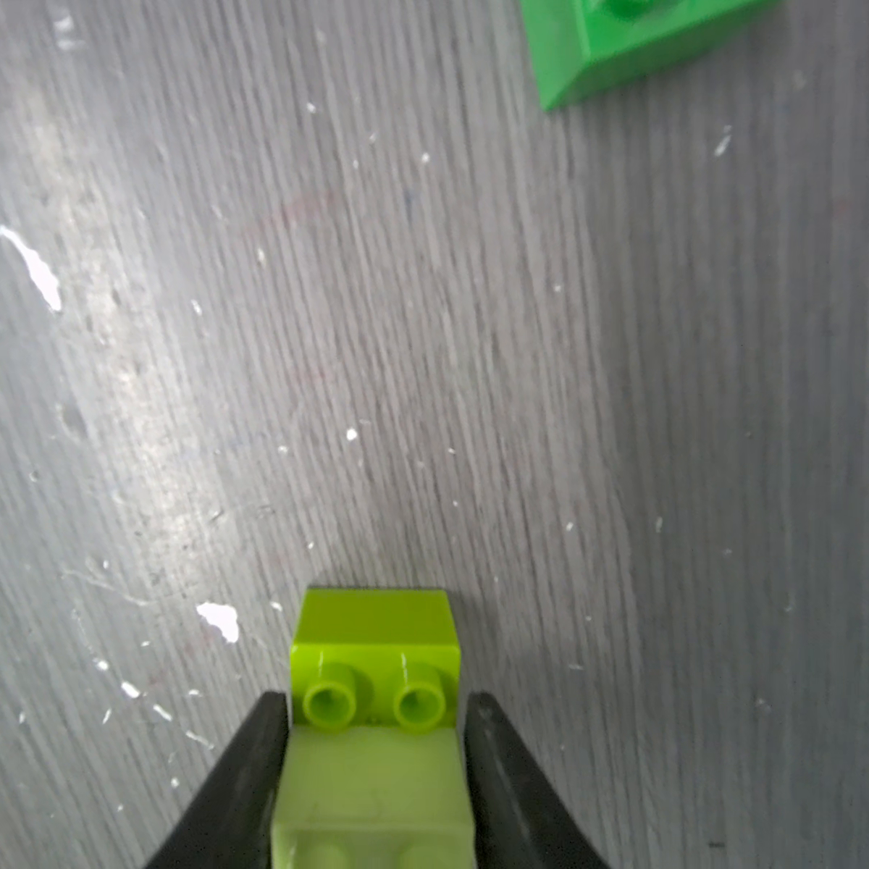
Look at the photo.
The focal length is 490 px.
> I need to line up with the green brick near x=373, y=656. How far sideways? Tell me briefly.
Best guess: 5 mm left.
